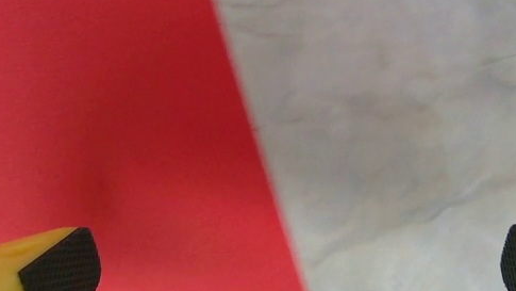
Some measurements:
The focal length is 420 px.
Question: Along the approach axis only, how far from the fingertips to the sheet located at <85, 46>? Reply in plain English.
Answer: 2.6 centimeters forward.

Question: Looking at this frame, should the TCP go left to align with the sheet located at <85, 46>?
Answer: Yes.

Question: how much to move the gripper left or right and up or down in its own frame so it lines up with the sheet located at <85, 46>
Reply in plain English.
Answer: Move the gripper 5.1 centimeters left and 3.8 centimeters up.

